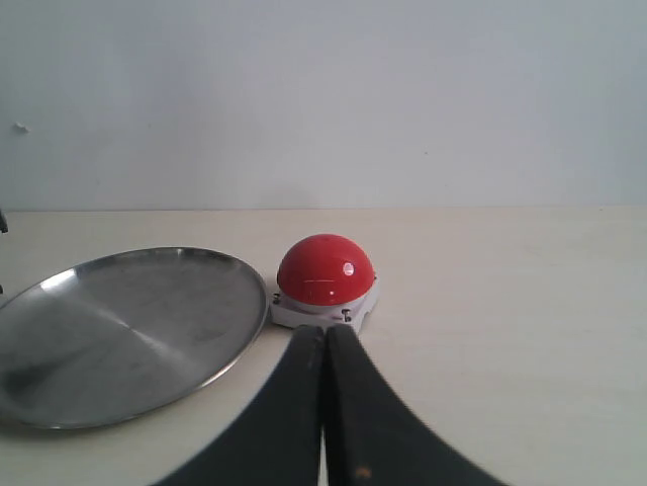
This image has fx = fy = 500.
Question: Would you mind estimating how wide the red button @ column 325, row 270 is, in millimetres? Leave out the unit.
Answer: 89

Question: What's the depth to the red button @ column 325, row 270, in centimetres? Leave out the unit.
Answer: 45.0

